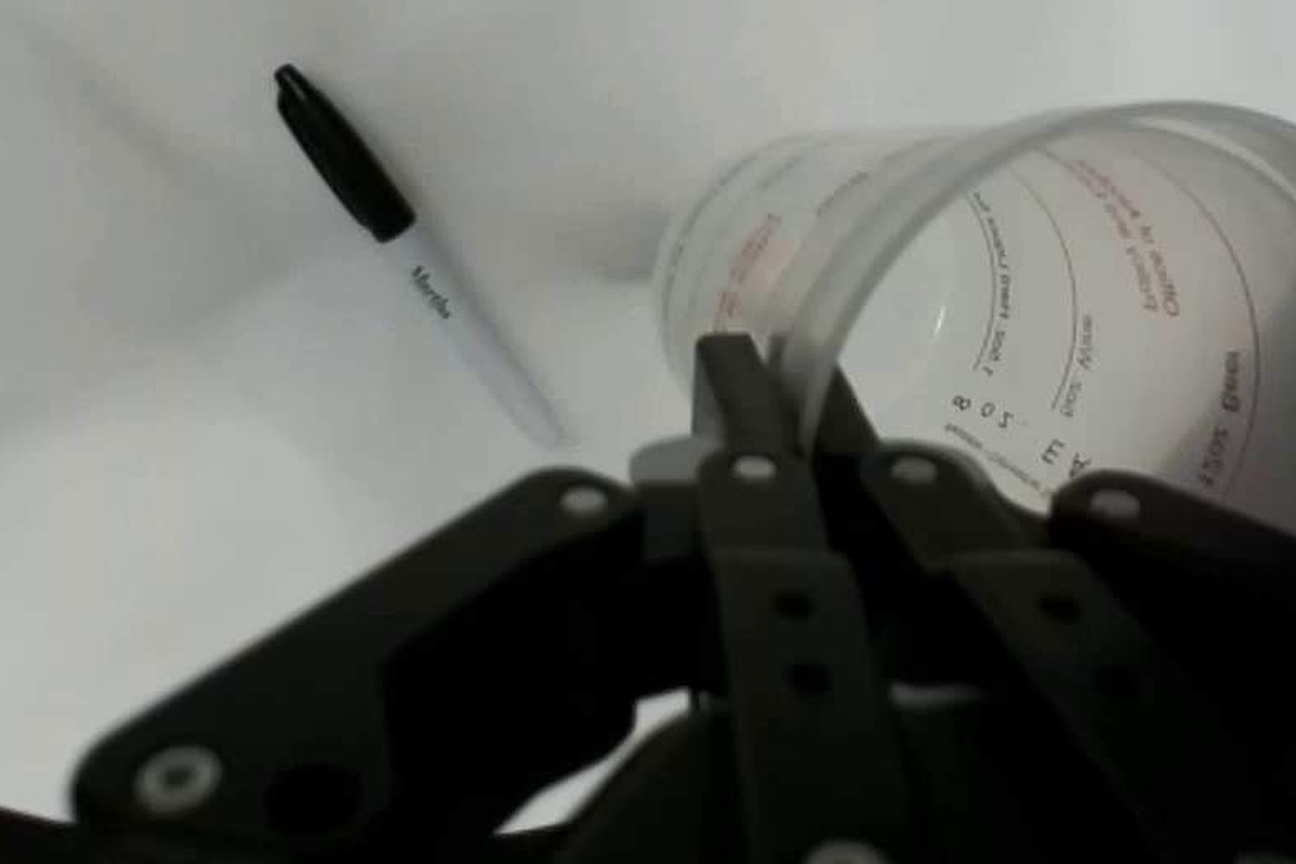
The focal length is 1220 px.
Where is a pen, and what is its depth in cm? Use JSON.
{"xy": [339, 157], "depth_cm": 33.2}
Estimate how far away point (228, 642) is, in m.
0.40
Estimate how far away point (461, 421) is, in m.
0.38
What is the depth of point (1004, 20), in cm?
35.0
